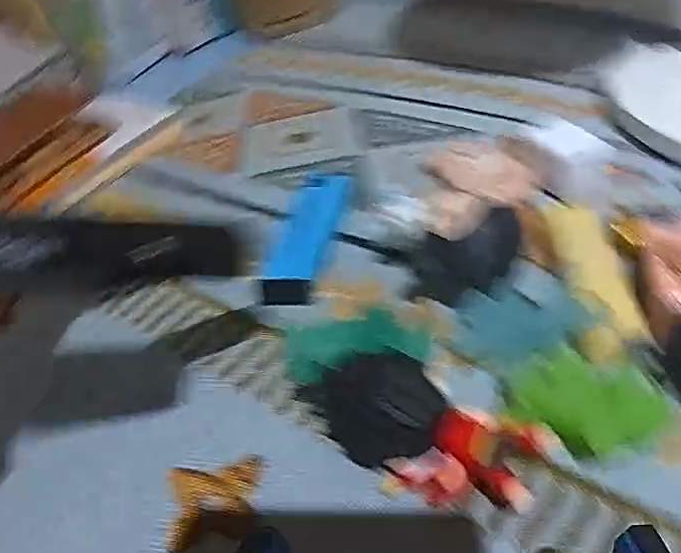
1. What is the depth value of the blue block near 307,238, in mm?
268 millimetres.
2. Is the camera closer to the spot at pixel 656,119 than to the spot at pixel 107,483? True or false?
False.
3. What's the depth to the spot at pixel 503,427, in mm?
174 millimetres.
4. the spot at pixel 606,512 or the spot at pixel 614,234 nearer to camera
The spot at pixel 606,512.
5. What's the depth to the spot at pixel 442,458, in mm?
167 millimetres.
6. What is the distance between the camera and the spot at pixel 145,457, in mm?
212 millimetres.
